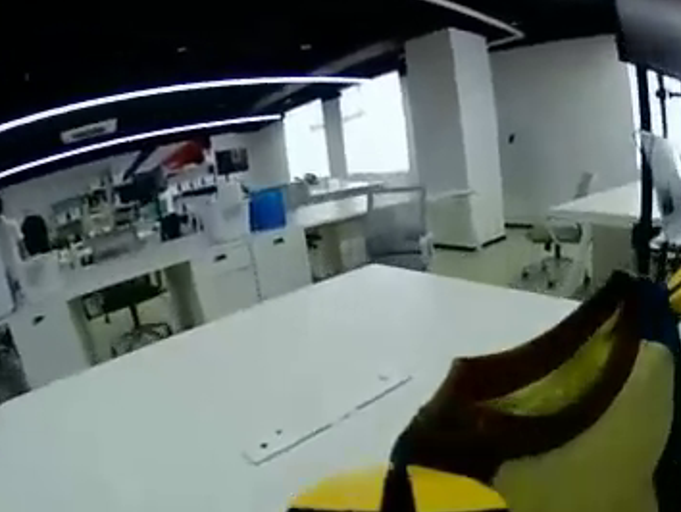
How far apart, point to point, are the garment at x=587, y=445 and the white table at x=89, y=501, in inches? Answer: 23.8
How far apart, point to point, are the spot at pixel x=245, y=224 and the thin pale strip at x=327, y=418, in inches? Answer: 86.7
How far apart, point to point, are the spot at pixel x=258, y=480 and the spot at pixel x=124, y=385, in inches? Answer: 18.8
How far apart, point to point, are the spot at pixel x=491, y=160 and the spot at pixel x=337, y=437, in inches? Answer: 186.5
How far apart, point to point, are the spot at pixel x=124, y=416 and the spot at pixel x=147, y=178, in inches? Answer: 229.2
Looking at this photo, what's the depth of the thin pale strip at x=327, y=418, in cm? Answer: 56.3
